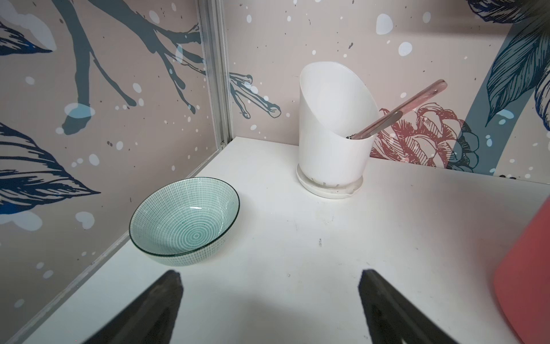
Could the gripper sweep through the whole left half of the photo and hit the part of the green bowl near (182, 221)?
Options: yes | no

yes

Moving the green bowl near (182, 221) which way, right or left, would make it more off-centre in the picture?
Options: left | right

left

